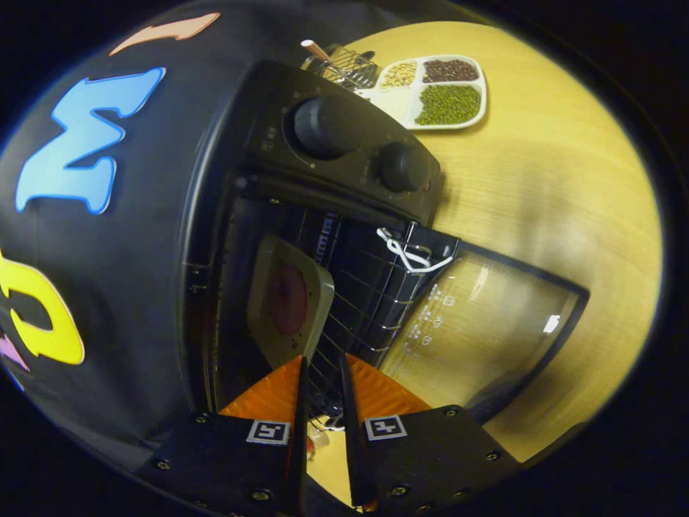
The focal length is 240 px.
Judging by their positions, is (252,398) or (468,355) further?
(468,355)

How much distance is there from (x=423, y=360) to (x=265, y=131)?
0.746 feet

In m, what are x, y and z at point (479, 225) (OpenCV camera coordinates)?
(0.114, -0.031, 0.166)

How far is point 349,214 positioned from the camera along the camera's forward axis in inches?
5.09

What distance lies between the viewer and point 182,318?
80mm

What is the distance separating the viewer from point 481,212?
164 millimetres

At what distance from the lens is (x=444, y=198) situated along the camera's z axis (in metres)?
0.190

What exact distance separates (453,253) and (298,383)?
5.12 inches

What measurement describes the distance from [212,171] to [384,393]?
0.438 ft

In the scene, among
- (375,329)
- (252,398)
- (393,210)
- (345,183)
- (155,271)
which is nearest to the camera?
(252,398)

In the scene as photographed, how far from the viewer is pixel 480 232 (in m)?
0.166

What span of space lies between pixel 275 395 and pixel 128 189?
1.334 ft

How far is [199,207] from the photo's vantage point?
2.83 inches

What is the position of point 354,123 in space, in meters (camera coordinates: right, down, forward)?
(0.007, -0.073, 0.092)

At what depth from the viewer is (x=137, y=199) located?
0.250 metres

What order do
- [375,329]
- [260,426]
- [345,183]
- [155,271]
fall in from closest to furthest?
[260,426]
[345,183]
[375,329]
[155,271]

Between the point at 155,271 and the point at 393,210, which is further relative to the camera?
the point at 155,271

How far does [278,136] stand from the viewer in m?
0.080

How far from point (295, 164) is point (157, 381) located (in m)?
0.609

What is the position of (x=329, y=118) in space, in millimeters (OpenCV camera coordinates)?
(-4, -68, 81)

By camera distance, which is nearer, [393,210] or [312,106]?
[312,106]

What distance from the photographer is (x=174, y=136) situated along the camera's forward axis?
249 mm
